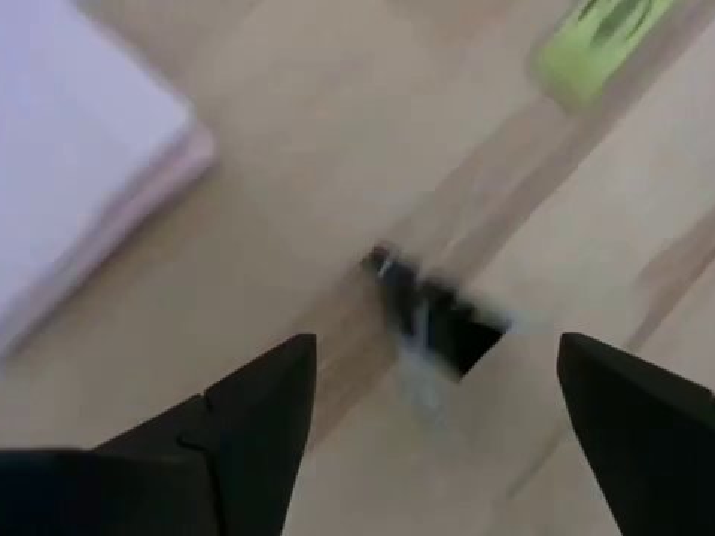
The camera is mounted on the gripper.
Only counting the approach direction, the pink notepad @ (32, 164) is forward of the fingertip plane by 1.2 cm.
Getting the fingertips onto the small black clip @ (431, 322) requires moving 0.0 cm left, 0.1 cm up and 1.3 cm forward.
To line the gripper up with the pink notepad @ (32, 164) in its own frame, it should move 9.0 cm left and 4.0 cm up.
